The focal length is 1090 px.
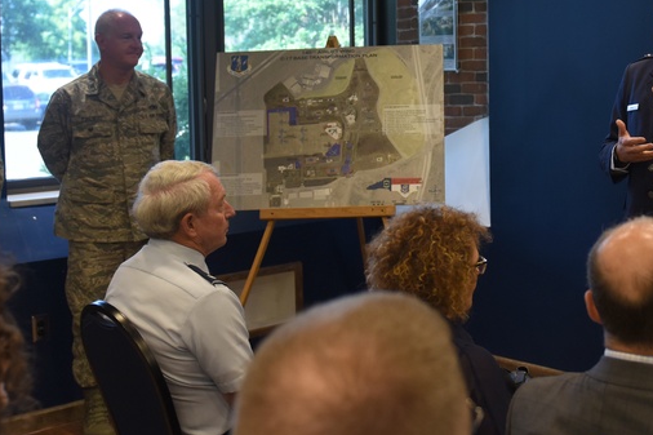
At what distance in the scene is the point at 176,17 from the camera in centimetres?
553

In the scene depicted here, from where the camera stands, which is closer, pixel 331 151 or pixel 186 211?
pixel 186 211

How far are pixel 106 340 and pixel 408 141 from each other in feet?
8.08

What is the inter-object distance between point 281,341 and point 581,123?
4158 mm

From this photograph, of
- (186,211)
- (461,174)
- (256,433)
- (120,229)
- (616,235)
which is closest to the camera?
(256,433)

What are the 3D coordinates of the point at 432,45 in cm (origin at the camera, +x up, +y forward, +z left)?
(76, 480, -47)

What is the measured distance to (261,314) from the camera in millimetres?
5524

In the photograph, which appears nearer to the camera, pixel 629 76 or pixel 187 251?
pixel 187 251

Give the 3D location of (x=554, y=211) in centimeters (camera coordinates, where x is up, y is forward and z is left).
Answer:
(3, 498, -105)

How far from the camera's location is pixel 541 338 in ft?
16.8

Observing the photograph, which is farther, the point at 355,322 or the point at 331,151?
the point at 331,151

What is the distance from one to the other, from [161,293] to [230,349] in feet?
0.74

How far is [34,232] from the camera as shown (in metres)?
4.90

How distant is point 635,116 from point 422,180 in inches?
54.5

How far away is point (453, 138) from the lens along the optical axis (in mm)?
5659

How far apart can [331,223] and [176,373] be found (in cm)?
320

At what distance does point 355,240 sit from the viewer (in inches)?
226

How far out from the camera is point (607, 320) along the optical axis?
169 centimetres

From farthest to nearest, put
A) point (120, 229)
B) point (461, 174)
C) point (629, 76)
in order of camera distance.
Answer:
point (461, 174) > point (120, 229) > point (629, 76)

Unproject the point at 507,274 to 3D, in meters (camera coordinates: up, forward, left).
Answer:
(-0.28, 5.24, -0.88)

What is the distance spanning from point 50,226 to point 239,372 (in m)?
2.66

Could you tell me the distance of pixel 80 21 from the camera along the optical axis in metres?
5.20

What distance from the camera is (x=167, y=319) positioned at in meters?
2.59
